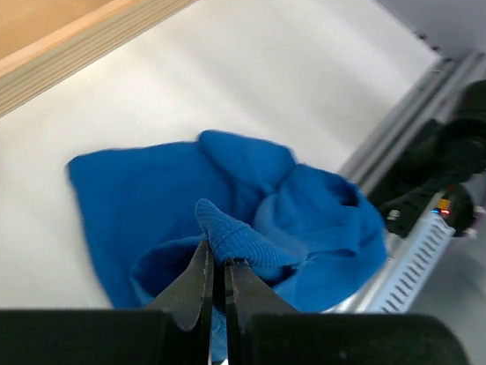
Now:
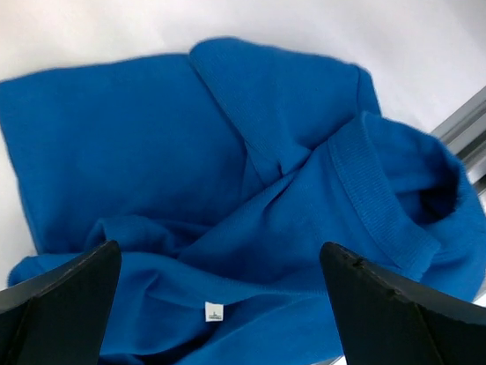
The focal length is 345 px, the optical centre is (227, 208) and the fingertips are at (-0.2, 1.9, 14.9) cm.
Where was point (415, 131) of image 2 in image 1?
[328, 173]
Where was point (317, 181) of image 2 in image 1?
[289, 196]
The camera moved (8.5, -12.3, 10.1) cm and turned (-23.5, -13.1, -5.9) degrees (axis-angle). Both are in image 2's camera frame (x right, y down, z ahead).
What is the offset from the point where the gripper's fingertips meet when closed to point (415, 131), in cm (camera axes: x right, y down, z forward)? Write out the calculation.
In image 1: (328, 173)
Lens distortion: small
Without the rotation = (328, 173) rotated by (23.5, 13.1, 5.9) degrees = (458, 19)
Shift in y = 19 - 131 = -112 px
Pixels from centre = 19 - 208 = -189 px
Depth = (focal length * move down - pixels from centre * move ahead) / shift = (345 * (-12.3) - (-189) * 10.1) / (-112) = (-4243.5 - (-1908.9)) / (-112) = -2334.6 / (-112) = 20.8 cm
Right of the camera ~ 11.5 cm
Down from the camera ~ -4.7 cm
From the fingertips = (right, down, depth) - fingertips = (11.5, -4.7, 20.8) - (-0.2, 1.9, 14.9) = (11.7, -6.6, 5.9) cm
Between the fingers? no
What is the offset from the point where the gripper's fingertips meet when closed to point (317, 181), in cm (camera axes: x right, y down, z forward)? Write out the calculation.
In image 1: (289, 196)
Lens distortion: small
Without the rotation = (289, 196) rotated by (23.5, 13.1, 5.9) degrees = (398, 49)
Shift in y = 49 - 181 = -132 px
Pixels from centre = 49 - 208 = -159 px
Depth = (focal length * move down - pixels from centre * move ahead) / shift = (345 * (-12.3) - (-159) * 10.1) / (-132) = (-4243.5 - (-1605.9)) / (-132) = -2637.6 / (-132) = 20.0 cm
Right of the camera = (x - centre x) * depth / focal length = (317 - 227) * 20.0 / 345 = 5.2 cm
Down from the camera = (y - centre y) * depth / focal length = (181 - 208) * 20.0 / 345 = -1.6 cm
From the fingertips = (right, down, depth) - fingertips = (5.2, -1.6, 20.0) - (-0.2, 1.9, 14.9) = (5.4, -3.5, 5.1) cm
Between the fingers? no
